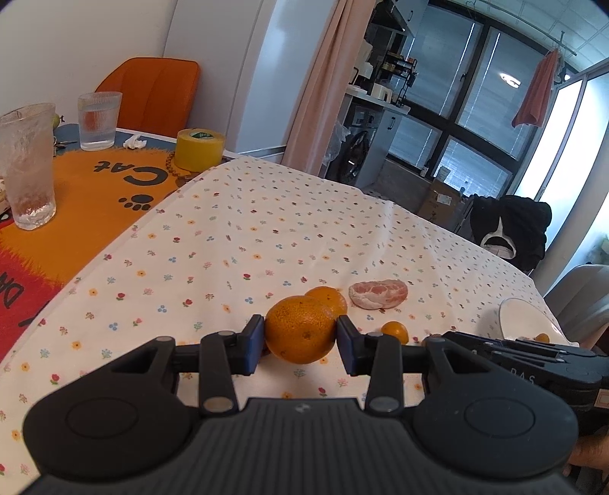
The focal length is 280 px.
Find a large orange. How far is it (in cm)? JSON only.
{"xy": [300, 329], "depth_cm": 14.0}
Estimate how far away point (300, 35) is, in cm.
79.4
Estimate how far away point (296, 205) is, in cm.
39.8
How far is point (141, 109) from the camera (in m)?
0.815
